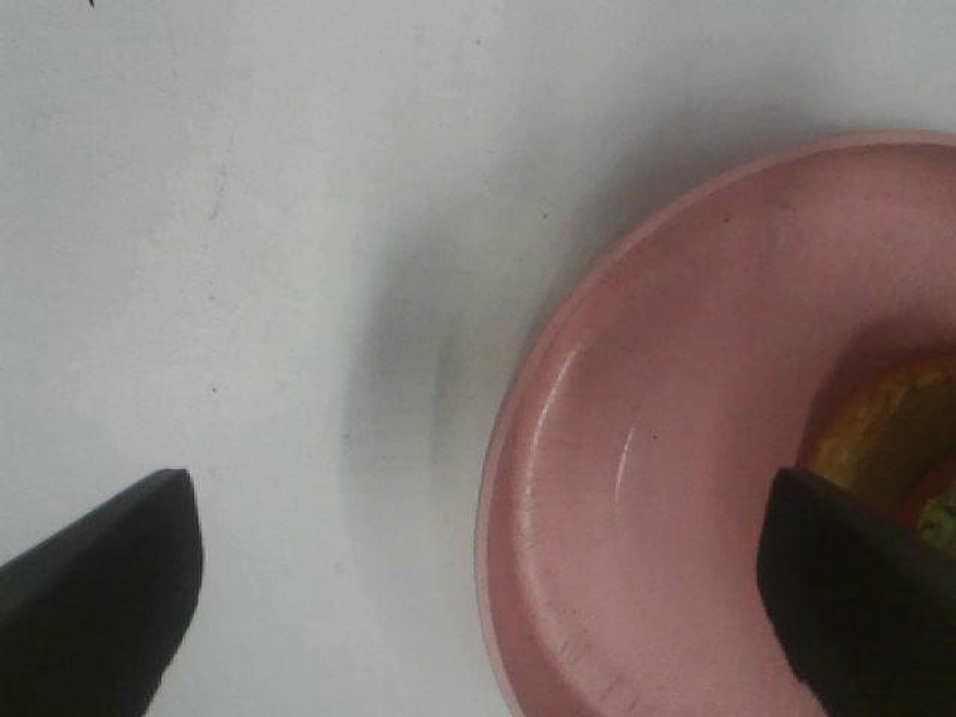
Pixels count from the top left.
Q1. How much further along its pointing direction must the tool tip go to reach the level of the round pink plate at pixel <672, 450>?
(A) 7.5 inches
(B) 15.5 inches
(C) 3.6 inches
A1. C

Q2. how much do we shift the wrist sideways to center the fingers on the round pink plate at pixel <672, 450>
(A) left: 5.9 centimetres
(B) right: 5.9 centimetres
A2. B

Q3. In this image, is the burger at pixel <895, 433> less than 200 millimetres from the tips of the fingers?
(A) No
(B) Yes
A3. B

